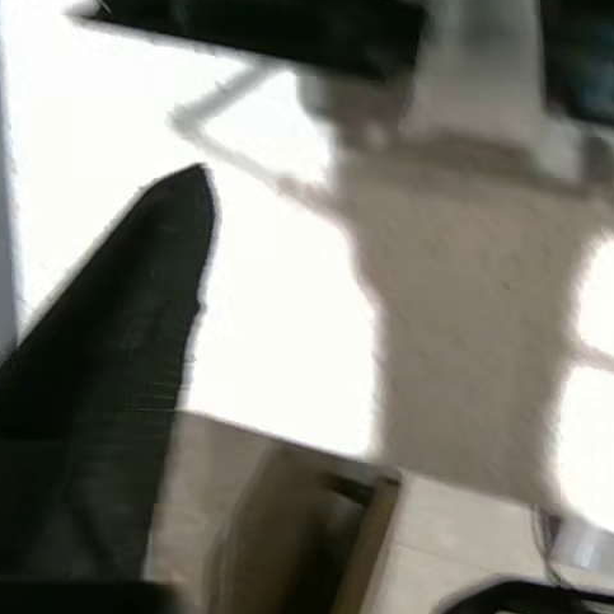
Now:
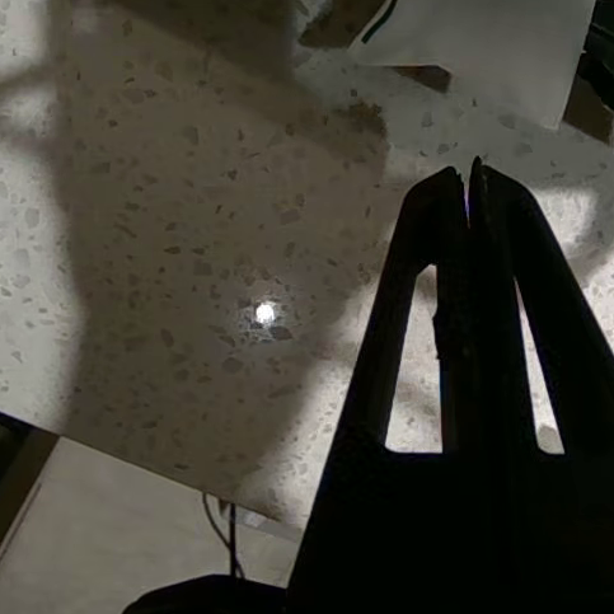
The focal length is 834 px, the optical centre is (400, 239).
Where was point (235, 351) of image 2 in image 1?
[427, 363]
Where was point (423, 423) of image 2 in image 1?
[588, 398]
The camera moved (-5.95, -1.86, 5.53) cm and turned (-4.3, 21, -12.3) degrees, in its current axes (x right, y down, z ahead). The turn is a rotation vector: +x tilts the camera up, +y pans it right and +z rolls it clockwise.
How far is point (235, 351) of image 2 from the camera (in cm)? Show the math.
Same point in image 1: (427, 363)
Lens distortion: small
With the camera's turn undone = (427, 363) rotated by (4.3, -21, 12.3) degrees = (91, 274)
Parallax in x = 91 - 235 = -144 px
Pixels from centre = 91 - 400 = -309 px
Depth = (focal length * move right - pixels from centre * move ahead) / parallax = (834 * (-5.95) - (-309) * 5.53) / (-144) = (-4962.3 - (-1708.77)) / (-144) = -3253.53 / (-144) = 22.6 cm
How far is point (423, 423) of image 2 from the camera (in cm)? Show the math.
Same point in image 1: (588, 398)
Lens distortion: small
With the camera's turn undone = (588, 398) rotated by (4.3, -21, 12.3) degrees = (249, 336)
Parallax in x = 249 - 423 = -174 px
Pixels from centre = 249 - 400 = -151 px
Depth = (focal length * move right - pixels from centre * move ahead) / parallax = (834 * (-5.95) - (-151) * 5.53) / (-174) = (-4962.3 - (-835.03)) / (-174) = -4127.27 / (-174) = 23.7 cm
